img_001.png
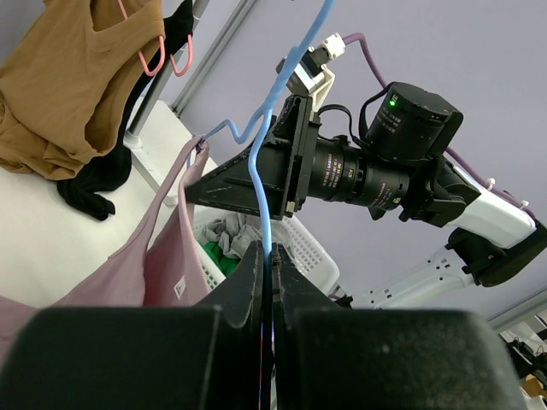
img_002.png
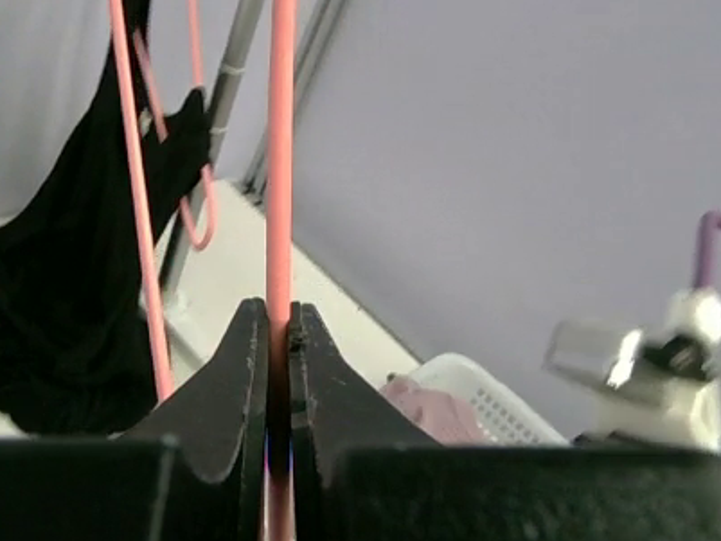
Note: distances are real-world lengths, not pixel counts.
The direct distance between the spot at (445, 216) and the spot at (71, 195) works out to 48.0 cm.
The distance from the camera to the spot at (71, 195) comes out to 70.4 cm.
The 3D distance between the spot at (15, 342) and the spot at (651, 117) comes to 69.1 cm.
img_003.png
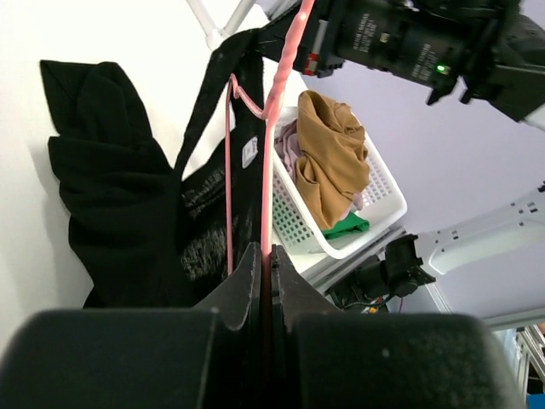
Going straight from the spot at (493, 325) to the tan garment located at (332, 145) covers 64.1 cm.
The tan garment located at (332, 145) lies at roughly 52.5 cm from the camera.
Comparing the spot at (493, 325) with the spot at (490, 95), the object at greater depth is the spot at (493, 325).
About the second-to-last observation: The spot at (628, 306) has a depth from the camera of 83.4 cm.
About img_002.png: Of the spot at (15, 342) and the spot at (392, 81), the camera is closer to the spot at (15, 342).
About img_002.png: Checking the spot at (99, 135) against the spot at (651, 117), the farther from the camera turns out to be the spot at (651, 117).
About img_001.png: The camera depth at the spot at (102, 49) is 41.3 cm.
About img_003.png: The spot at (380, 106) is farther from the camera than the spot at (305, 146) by 33.4 cm.
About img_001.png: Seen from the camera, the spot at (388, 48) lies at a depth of 78.6 cm.
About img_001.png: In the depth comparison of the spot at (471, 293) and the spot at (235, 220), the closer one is the spot at (235, 220).
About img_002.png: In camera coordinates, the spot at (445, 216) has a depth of 94.9 cm.
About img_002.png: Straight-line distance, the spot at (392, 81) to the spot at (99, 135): 44.3 cm.
